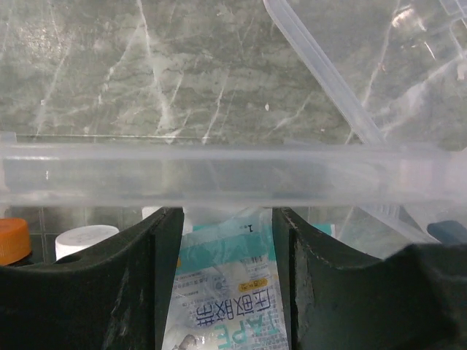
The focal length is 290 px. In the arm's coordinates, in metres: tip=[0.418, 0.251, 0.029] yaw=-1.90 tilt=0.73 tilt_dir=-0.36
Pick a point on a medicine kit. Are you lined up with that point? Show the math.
Medicine kit: at (219, 175)
Where the gripper would land if lowered vertically: (232, 201)
Error right in the image: about -0.008 m
Error up in the image: about 0.014 m
Image right, in the arm's axes = (cos(yaw), sin(yaw)) = (cos(-1.90), sin(-1.90)) = (-0.323, -0.946)
Image up, in the arm's axes = (-sin(yaw), cos(yaw)) = (0.946, -0.323)
Move = error right * image right + error up * image up = -0.008 * (-0.323, -0.946) + 0.014 * (0.946, -0.323) = (0.016, 0.003) m
Goal = tip + move = (0.418, 0.251) + (0.016, 0.003) = (0.434, 0.254) m
Distance to move = sqrt(0.016^2 + 0.003^2) = 0.016 m
Lined up (within 0.02 m)? 0.016 < 0.02, so yes
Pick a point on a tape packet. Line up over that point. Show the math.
Tape packet: at (230, 292)
Where the gripper would land if lowered vertically: (232, 201)
Error right in the image: about -0.002 m
Error up in the image: about -0.044 m
Image right, in the arm's axes = (cos(yaw), sin(yaw)) = (cos(-1.90), sin(-1.90)) = (-0.323, -0.946)
Image up, in the arm's axes = (-sin(yaw), cos(yaw)) = (0.946, -0.323)
Move = error right * image right + error up * image up = -0.002 * (-0.323, -0.946) + (-0.044) * (0.946, -0.323) = (-0.041, 0.016) m
Goal = tip + move = (0.418, 0.251) + (-0.041, 0.016) = (0.377, 0.267) m
Distance to move = sqrt((-0.041)^2 + 0.016^2) = 0.044 m
Already lined up (within 0.02 m)? 0.044 >= 0.02, so no
